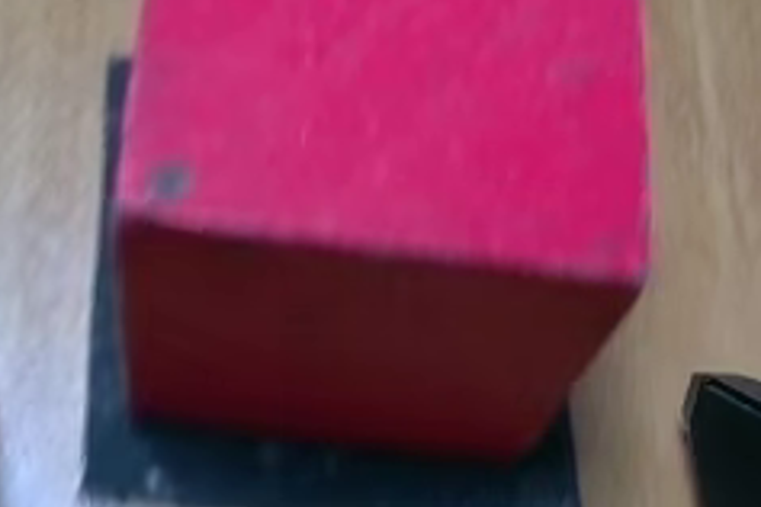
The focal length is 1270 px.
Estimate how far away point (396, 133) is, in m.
0.095
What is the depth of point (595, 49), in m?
0.099
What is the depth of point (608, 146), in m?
0.096
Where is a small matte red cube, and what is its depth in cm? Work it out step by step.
Pixel: (380, 194)
Edges: (126, 117), (646, 180)
Span in the image = √((646 − 126)² + (180 − 117)²) = 524 px
Physical span ≈ 3.9 cm
Depth = focal length × physical span ÷ span in the image = 1270 × 3.9 ÷ 524 = 9.5 cm
